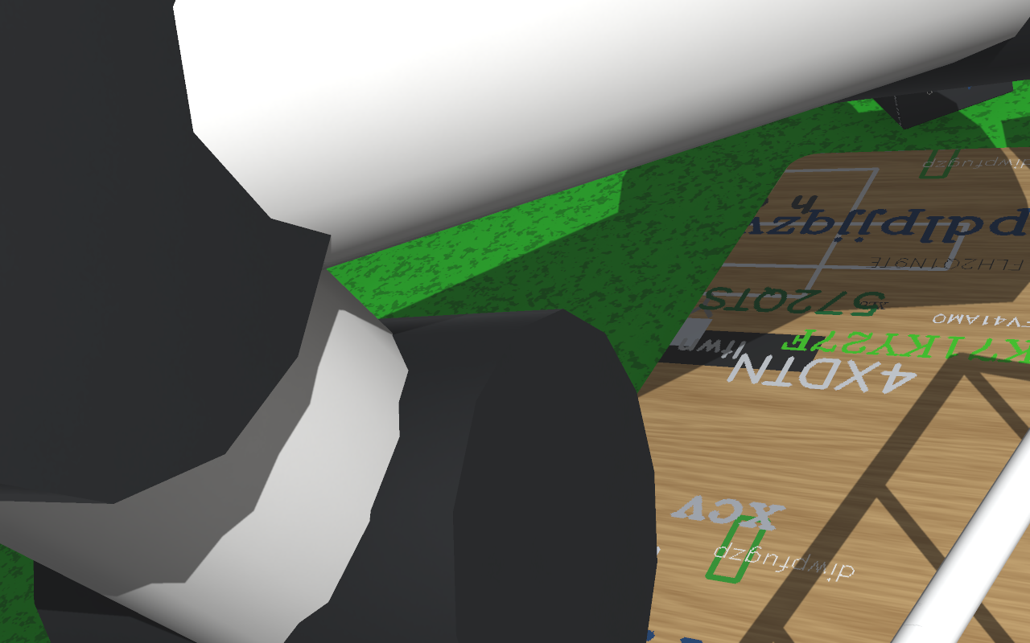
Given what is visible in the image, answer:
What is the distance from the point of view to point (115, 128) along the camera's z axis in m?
0.181

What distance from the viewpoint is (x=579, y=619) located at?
0.302 metres

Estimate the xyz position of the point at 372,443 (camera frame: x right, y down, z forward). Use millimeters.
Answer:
(-28, 24, 262)

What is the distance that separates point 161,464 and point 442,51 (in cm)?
7.9

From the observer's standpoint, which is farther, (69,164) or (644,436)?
(644,436)

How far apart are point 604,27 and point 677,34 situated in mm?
18

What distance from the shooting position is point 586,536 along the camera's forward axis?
0.306 metres

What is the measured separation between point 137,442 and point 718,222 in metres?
0.554

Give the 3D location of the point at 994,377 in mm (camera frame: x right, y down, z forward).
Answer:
(191, 22, 535)

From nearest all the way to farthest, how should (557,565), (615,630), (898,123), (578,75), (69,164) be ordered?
1. (69,164)
2. (578,75)
3. (557,565)
4. (615,630)
5. (898,123)

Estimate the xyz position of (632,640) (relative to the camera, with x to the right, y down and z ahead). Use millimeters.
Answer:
(29, 78, 327)

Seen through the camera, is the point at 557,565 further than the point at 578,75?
Yes

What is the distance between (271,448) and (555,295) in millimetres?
468

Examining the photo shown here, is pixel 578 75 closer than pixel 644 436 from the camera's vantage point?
Yes

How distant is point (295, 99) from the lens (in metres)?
0.203

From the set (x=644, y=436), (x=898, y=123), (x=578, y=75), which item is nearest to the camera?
(x=578, y=75)

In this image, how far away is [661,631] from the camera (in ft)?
1.576

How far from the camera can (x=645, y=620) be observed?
335 mm

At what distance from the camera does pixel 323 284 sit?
261 millimetres

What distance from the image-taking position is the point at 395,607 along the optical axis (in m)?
0.260

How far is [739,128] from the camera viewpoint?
0.922 feet

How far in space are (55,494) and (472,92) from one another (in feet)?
0.307

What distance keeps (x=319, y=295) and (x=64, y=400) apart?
0.285 ft
